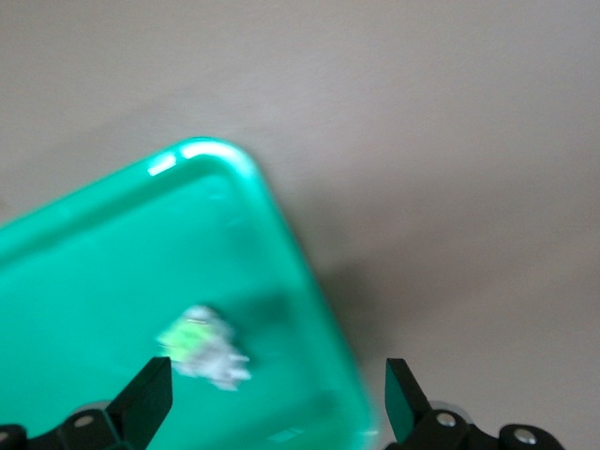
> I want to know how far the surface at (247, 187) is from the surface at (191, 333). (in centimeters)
11.7 centimeters
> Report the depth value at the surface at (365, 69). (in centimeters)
24.6 centimeters
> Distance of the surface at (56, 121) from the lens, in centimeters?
24.5 centimeters
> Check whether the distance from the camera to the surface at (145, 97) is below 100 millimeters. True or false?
false
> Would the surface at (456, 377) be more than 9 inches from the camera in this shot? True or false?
true
